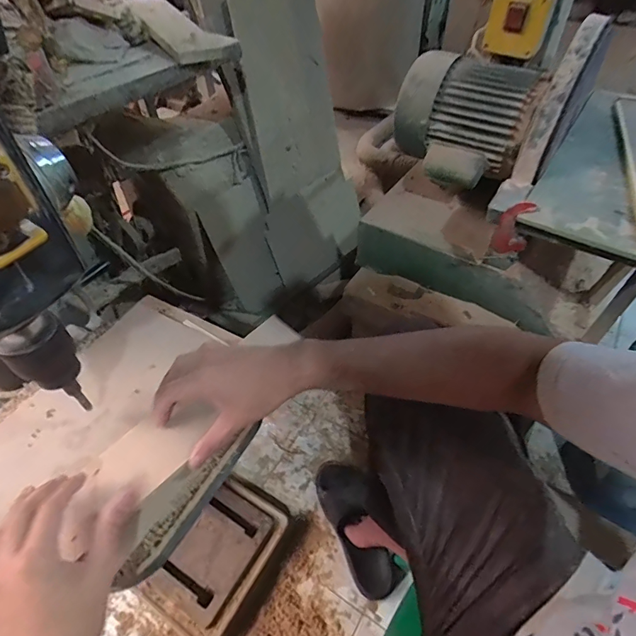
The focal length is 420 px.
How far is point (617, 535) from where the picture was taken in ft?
2.243

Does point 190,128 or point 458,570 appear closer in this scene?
point 458,570

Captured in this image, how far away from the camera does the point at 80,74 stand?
69.2cm

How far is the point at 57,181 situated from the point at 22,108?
0.054 meters

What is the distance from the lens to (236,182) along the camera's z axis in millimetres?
1108

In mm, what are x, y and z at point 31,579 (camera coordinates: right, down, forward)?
(-189, 172, 277)

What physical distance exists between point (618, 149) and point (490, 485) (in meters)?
0.601

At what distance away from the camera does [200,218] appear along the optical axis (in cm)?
106.3

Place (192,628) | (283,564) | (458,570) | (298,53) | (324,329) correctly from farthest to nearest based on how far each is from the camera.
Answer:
(298,53)
(324,329)
(283,564)
(192,628)
(458,570)

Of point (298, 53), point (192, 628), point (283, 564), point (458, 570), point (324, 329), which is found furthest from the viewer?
point (298, 53)

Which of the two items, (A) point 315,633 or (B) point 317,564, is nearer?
(A) point 315,633

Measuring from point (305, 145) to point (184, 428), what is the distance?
95.2cm

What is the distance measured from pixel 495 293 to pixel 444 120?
1.012 feet

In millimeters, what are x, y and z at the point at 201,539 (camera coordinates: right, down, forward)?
(-226, 427, 814)

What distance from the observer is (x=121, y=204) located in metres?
1.165

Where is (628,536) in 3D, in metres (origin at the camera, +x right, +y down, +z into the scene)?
(0.500, 0.352, 0.678)

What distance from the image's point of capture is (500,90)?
2.218 feet

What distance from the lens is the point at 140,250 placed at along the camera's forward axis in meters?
1.049

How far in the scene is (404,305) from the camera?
32.23 inches

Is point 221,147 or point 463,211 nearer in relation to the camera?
point 463,211

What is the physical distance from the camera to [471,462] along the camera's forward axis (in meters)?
0.448

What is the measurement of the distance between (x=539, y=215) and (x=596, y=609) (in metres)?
0.430

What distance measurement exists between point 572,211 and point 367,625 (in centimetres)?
76.8
